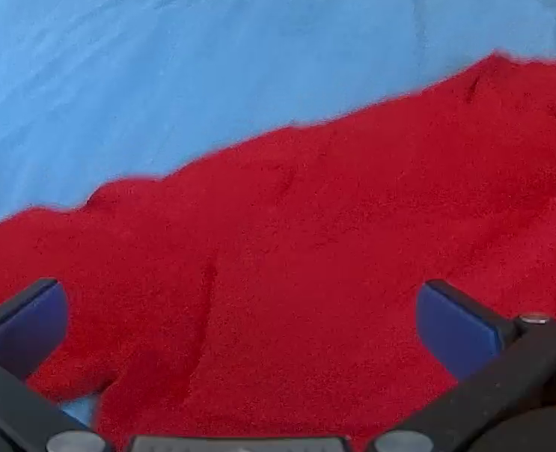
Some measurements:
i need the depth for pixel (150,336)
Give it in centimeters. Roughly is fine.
Pixel (150,336) has a depth from the camera of 27 centimeters.

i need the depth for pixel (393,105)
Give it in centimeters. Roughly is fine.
Pixel (393,105) has a depth from the camera of 35 centimeters.

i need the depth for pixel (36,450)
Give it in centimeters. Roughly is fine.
Pixel (36,450) has a depth from the camera of 6 centimeters.

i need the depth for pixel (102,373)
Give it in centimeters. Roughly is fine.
Pixel (102,373) has a depth from the camera of 26 centimeters.

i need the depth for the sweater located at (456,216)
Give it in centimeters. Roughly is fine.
The sweater located at (456,216) has a depth from the camera of 28 centimeters.

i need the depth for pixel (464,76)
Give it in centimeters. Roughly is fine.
Pixel (464,76) has a depth from the camera of 35 centimeters.

